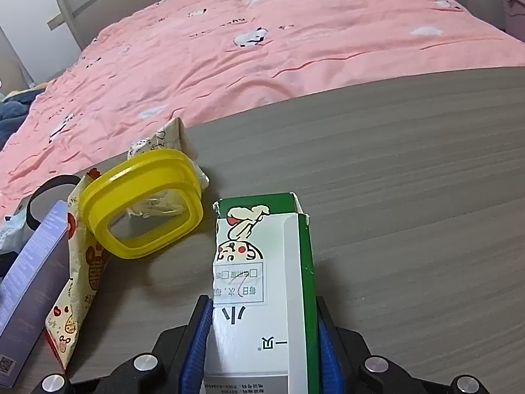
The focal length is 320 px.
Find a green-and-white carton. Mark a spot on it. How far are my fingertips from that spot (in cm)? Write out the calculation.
Where the fingertips would meet: pixel (263, 312), depth ~ 12.9 cm
Green-and-white carton: pixel (266, 292), depth ~ 11.1 cm
Forward = object depth - fingertip depth = 11.1 - 12.9 = -1.8 cm
Right of the fingertips ~ 0.1 cm
Down from the fingertips ~ -1.2 cm
Total distance = sqrt(forward**2 + right**2 + down**2) = sqrt((-1.8)**2 + 0.1**2 + (-1.2)**2) = 2.2 cm
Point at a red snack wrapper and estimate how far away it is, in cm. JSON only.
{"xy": [79, 287], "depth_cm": 15.8}
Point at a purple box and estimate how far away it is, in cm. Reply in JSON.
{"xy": [23, 287], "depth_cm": 16.7}
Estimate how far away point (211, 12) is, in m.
1.052
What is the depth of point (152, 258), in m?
0.192
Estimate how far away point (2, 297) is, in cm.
16.8
